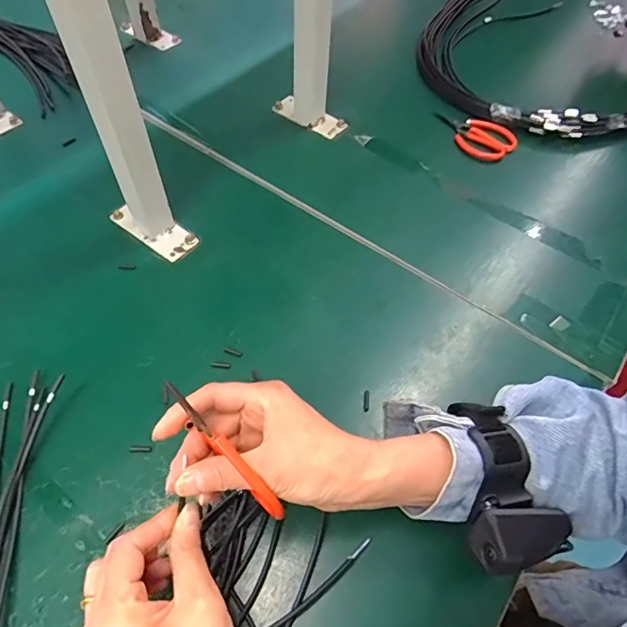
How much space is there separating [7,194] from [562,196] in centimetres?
70.6

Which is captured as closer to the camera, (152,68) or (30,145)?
(30,145)

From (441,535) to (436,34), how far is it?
720 millimetres

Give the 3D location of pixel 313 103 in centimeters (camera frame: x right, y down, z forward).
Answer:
(0.0, -26.5, 59.8)

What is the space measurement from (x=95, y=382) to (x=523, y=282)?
42.2 cm

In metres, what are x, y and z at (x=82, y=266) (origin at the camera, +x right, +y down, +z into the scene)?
(-0.231, -0.047, 0.475)

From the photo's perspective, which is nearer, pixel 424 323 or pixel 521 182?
pixel 424 323

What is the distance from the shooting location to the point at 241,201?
546 millimetres

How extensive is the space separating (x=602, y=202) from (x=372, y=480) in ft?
1.475

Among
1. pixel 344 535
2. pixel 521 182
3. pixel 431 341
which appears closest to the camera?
pixel 344 535

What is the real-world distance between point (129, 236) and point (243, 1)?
50.1cm

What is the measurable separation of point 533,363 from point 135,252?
406mm

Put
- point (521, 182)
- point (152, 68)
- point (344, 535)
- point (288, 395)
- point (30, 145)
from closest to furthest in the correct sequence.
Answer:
point (288, 395) < point (344, 535) < point (521, 182) < point (30, 145) < point (152, 68)

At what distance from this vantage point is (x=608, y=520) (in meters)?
0.306

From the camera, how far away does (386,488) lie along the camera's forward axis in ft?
0.946

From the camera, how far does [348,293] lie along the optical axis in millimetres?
463

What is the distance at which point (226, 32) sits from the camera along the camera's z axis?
725 millimetres

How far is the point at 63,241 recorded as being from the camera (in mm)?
500

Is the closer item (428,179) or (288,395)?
(288,395)

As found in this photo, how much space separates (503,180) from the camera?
55.1 cm

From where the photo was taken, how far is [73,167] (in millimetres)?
649

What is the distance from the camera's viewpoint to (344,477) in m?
0.277

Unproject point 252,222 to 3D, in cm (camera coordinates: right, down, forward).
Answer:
(-6.7, -10.0, 52.1)
